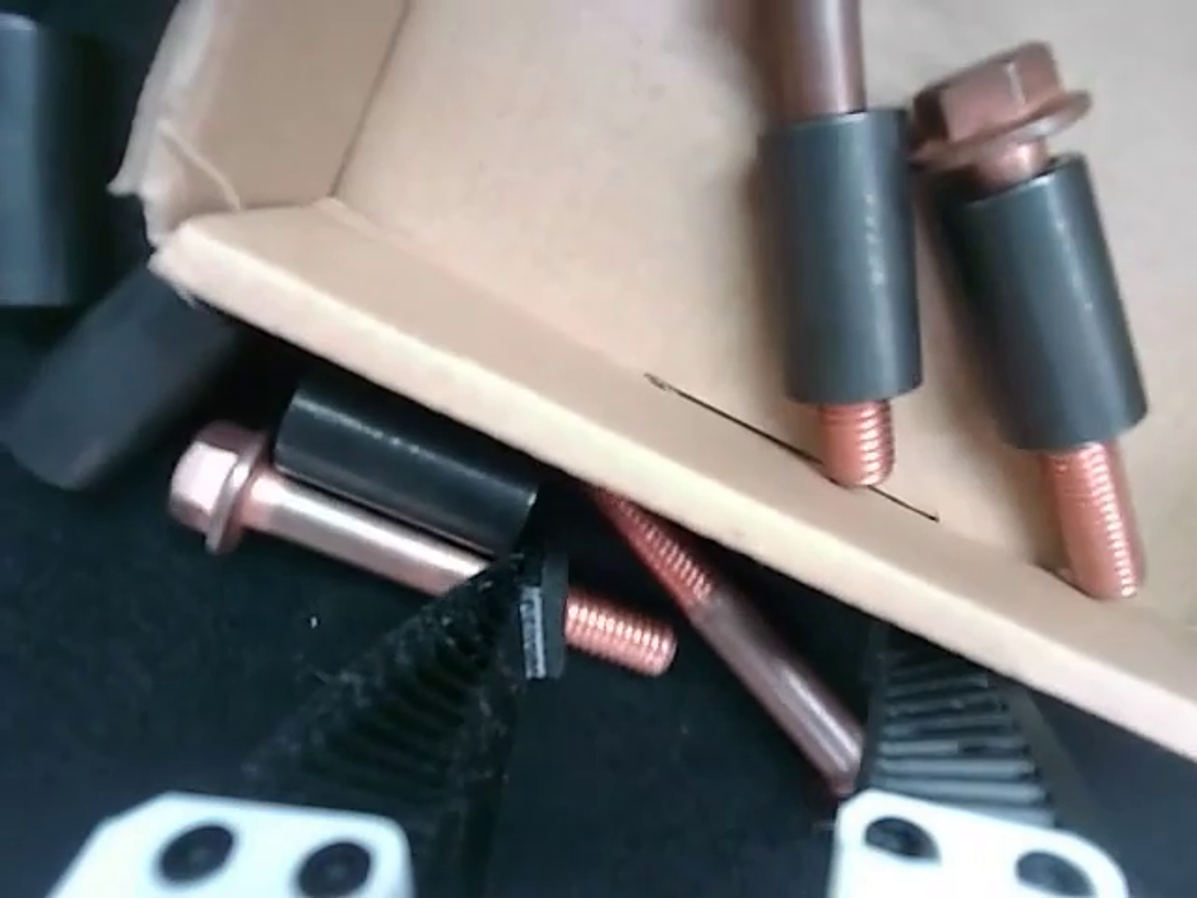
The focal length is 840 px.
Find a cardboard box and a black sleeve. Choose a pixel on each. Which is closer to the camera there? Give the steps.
Cardboard box: at (563, 421), depth ≈ 9.1 cm
Black sleeve: at (403, 459), depth ≈ 12.1 cm
Depths: 9.1 < 12.1
Closer: cardboard box
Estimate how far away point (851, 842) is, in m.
0.075
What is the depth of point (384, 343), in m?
0.087
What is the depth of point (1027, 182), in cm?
11.0
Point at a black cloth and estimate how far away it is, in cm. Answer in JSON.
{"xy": [113, 655], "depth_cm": 13.5}
